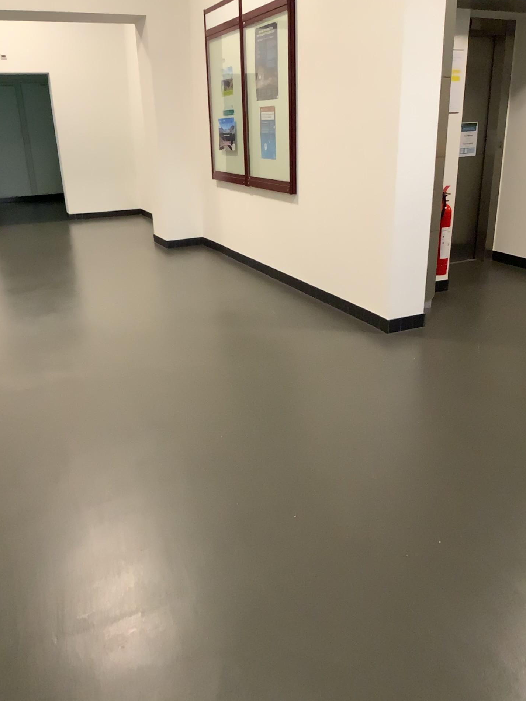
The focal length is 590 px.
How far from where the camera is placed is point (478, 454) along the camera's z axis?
2.51 metres

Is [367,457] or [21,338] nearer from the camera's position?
[367,457]

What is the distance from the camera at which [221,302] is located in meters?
4.70

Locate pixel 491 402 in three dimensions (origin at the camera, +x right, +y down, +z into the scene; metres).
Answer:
(1.15, 0.26, 2.97)

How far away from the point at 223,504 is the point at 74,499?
59 centimetres

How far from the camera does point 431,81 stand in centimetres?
346

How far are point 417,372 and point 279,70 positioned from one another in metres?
2.80

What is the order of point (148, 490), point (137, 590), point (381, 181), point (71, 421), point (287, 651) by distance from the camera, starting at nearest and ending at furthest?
point (287, 651)
point (137, 590)
point (148, 490)
point (71, 421)
point (381, 181)

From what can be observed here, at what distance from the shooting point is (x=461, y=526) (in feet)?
6.83

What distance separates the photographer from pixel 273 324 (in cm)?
419

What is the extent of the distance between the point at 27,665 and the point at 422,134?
3.34m

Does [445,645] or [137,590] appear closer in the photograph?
[445,645]

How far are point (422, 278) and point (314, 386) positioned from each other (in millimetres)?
1291

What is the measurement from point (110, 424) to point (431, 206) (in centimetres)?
269

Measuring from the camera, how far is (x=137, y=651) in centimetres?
163

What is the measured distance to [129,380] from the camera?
3349mm

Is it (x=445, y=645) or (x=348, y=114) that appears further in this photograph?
(x=348, y=114)

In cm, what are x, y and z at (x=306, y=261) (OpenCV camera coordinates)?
(36, -73, 482)

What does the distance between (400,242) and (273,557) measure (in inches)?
94.6

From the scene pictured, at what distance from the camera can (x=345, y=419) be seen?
2860 mm

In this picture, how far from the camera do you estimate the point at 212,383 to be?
10.8ft

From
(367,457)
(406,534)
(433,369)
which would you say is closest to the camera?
(406,534)

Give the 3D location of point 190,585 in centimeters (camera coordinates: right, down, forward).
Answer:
(-23, 73, 185)
